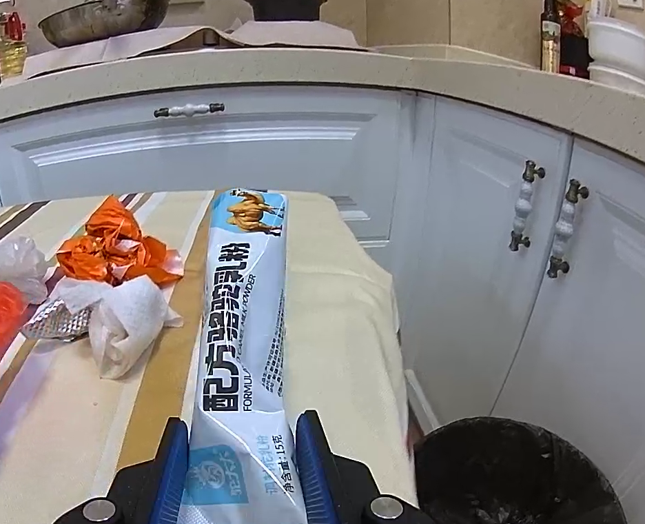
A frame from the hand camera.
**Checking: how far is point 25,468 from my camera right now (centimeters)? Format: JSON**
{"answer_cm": 13}

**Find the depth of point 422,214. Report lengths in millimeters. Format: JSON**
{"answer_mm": 796}

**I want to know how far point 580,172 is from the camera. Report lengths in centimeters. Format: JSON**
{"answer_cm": 40}

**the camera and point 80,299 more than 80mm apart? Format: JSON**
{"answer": true}

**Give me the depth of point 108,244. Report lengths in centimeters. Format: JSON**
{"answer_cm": 24}

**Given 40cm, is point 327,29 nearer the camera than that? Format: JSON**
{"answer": false}

